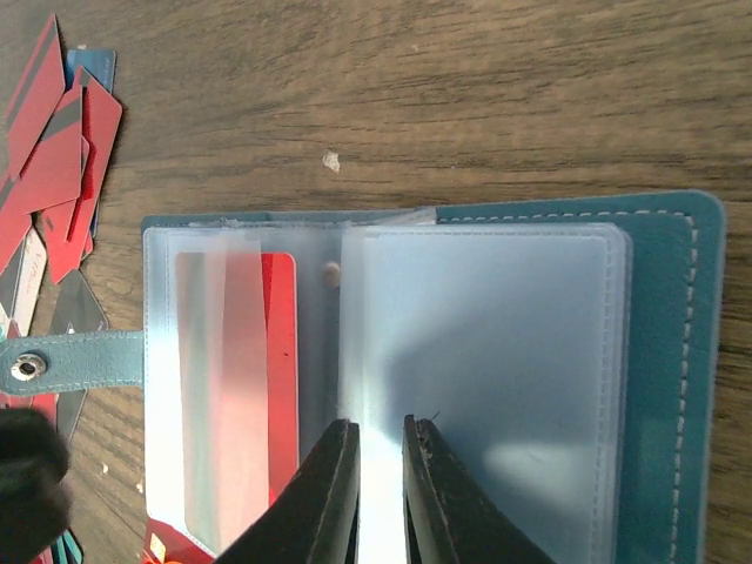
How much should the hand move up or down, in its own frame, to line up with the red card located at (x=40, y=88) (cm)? up by 6
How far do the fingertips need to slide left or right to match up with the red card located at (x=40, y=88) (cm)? left by 19
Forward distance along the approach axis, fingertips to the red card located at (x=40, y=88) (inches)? 8
